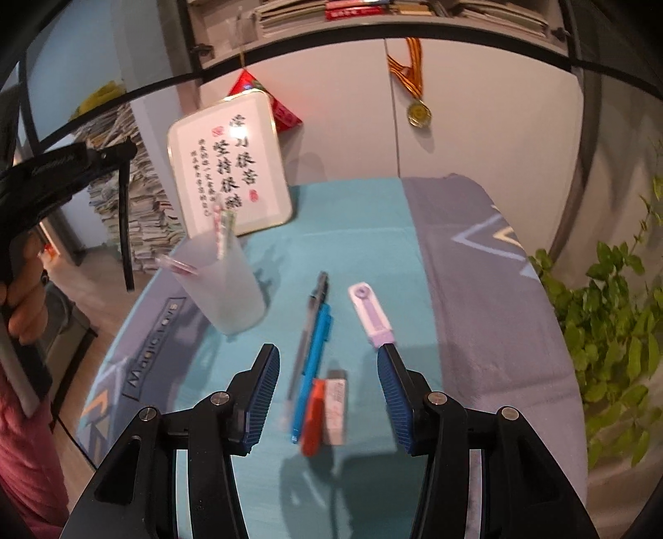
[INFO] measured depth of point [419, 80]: 41 centimeters
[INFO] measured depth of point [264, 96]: 33 centimeters
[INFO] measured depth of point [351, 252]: 33 centimeters
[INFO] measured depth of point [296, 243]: 36 centimeters
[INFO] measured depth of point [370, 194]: 43 centimeters
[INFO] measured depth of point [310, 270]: 32 centimeters
